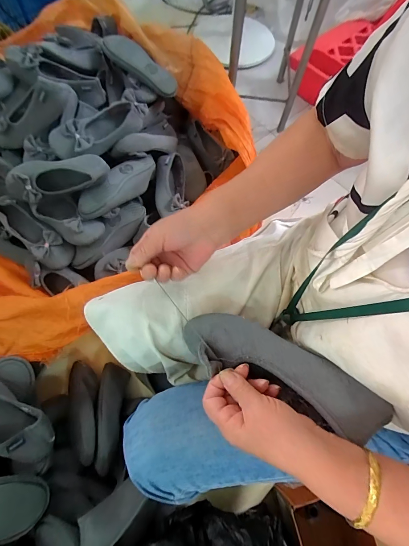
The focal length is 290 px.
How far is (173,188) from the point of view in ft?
2.85

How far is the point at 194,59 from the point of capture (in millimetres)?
953

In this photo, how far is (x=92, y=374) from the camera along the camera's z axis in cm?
71.5

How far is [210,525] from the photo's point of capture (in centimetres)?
49.7

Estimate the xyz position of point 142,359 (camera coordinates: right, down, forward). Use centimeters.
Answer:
(-8.9, 12.5, 41.7)

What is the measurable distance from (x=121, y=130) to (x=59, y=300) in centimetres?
45.1

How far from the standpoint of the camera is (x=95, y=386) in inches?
27.48

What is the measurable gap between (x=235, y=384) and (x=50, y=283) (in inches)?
26.42

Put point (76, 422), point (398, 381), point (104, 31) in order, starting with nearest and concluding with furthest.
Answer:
point (398, 381)
point (76, 422)
point (104, 31)

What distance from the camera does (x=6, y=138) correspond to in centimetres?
72.7

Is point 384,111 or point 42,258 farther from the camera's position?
point 42,258

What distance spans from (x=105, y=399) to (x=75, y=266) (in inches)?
13.66

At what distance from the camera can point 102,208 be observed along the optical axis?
71.5 centimetres

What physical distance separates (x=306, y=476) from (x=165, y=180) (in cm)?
76.1

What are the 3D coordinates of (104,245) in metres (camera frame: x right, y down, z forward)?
(-0.263, -0.074, 0.761)

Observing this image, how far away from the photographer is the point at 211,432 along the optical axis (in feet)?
1.11

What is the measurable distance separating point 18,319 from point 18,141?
1.494ft

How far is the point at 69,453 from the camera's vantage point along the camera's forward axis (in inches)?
26.02

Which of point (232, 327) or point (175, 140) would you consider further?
point (175, 140)

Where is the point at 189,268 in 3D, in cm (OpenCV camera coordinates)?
(-2.0, -0.6, 37.9)

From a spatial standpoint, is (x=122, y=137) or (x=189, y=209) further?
(x=122, y=137)

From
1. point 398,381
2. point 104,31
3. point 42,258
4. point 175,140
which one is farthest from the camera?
point 104,31

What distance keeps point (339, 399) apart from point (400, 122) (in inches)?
9.86
